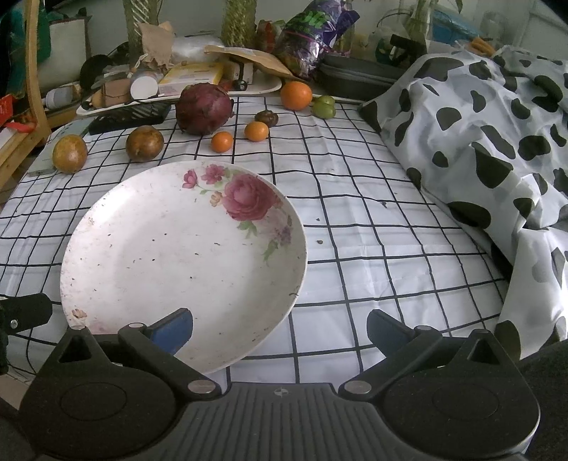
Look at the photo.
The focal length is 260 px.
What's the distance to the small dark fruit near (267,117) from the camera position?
13.7 in

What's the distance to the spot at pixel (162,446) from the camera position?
1.4 in

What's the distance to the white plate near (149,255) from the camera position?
8.3 in

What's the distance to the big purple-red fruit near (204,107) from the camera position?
11.5 in

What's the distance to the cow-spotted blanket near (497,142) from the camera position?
10.9 in

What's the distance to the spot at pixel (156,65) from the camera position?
15.2 in

